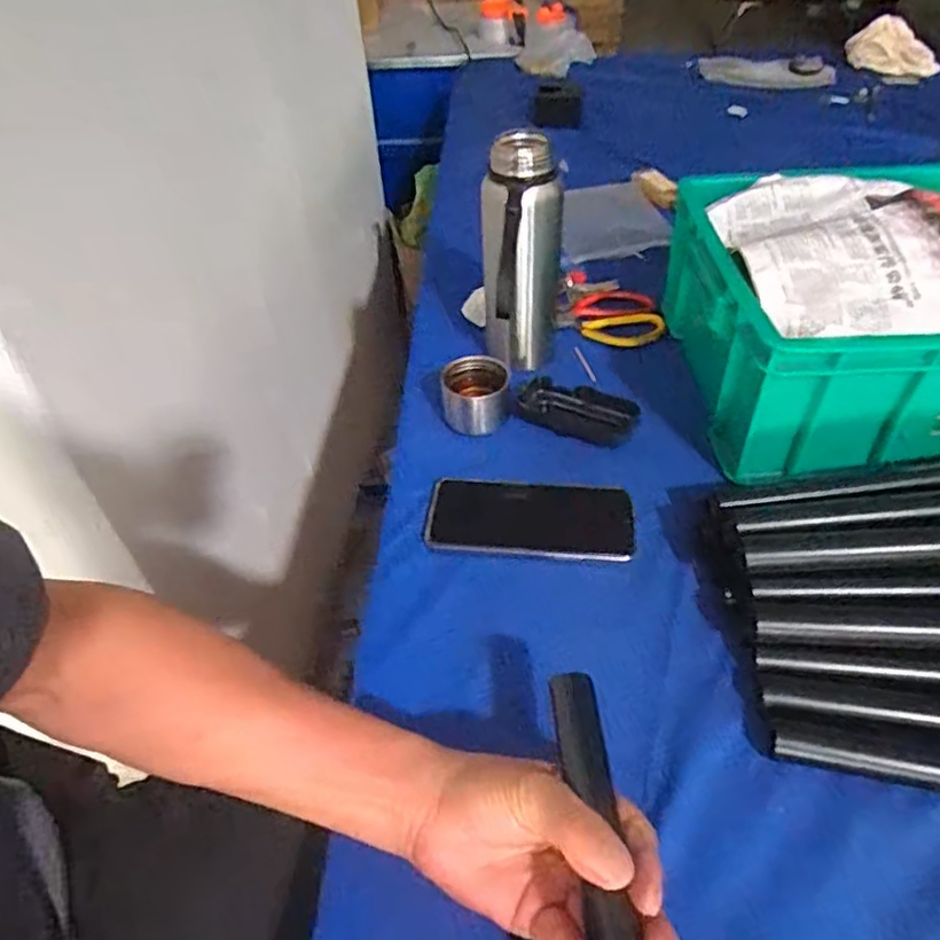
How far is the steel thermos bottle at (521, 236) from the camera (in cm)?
66.3
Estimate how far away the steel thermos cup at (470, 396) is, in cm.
65.4
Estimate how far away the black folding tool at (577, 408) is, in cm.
65.1
